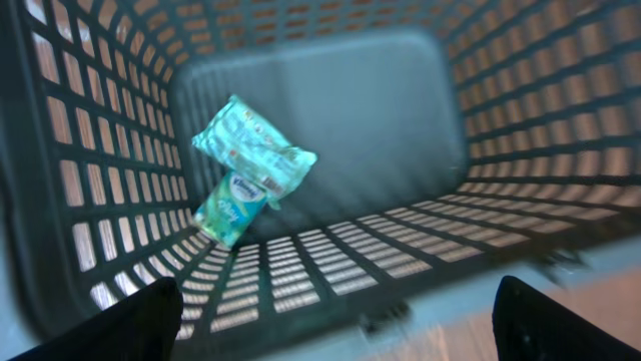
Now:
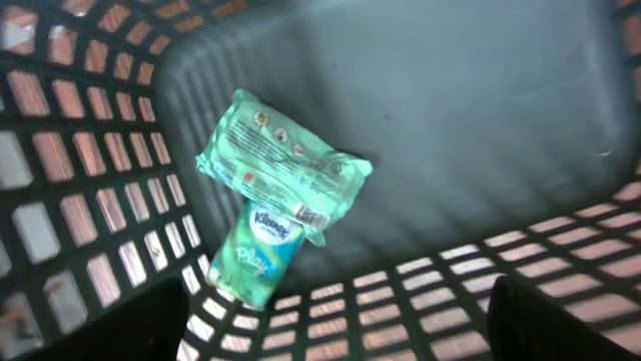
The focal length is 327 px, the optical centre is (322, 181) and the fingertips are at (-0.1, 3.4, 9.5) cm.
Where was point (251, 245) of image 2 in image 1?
[229, 200]
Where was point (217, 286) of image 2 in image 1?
[200, 227]
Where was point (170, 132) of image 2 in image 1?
[175, 119]
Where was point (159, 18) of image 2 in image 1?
[190, 41]
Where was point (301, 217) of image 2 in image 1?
[266, 184]
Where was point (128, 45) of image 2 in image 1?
[165, 54]
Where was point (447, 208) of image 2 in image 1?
[361, 192]
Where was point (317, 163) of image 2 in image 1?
[281, 150]
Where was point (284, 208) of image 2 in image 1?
[255, 177]
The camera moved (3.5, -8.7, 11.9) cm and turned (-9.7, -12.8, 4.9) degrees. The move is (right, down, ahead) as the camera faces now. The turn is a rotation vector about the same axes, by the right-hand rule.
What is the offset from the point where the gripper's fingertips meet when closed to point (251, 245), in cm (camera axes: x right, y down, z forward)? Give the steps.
Match in image 1: (229, 200)
Lens distortion: small
Corrected for the turn = (229, 200) rotated by (9.7, 12.8, -4.9) degrees = (304, 149)
Disparity in y = 149 - 245 = -96 px
Pixels from centre = 149 - 181 = -32 px
Depth = (focal length × move down - pixels from centre × move ahead) / disparity = (327 × (-8.7) - (-32) × 11.9) / (-96) = (-2844.9 - (-380.8)) / (-96) = -2464.1 / (-96) = 25.7 cm
Right of the camera = (x - centre x) × depth / focal length = (251 - 322) × 25.7 / 327 = -5.6 cm
Down from the camera = (y - centre y) × depth / focal length = (245 - 181) × 25.7 / 327 = 5.0 cm
From the fingertips = (right, down, depth) - fingertips = (-5.6, 5.0, 25.7) - (-0.1, 3.4, 9.5) = (-5.5, 1.6, 16.2) cm
If I closed now, would that point be between the fingertips? no
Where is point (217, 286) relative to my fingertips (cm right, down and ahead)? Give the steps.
Match in image 1: (200, 227)
Lens distortion: small
Corrected for the turn = (200, 227) rotated by (9.7, 12.8, -4.9) degrees = (281, 177)
Disparity in y = 177 - 286 = -109 px
Pixels from centre = 177 - 181 = -4 px
Depth = (focal length × move down - pixels from centre × move ahead) / disparity = (327 × (-8.7) - (-4) × 11.9) / (-109) = (-2844.9 - (-47.6)) / (-109) = -2797.3 / (-109) = 25.7 cm
Right of the camera = (x - centre x) × depth / focal length = (217 - 322) × 25.7 / 327 = -8.3 cm
Down from the camera = (y - centre y) × depth / focal length = (286 - 181) × 25.7 / 327 = 8.3 cm
From the fingertips = (right, down, depth) - fingertips = (-8.3, 8.3, 25.7) - (-0.1, 3.4, 9.5) = (-8.2, 4.9, 16.2) cm
If I closed now, would that point be between the fingertips? no
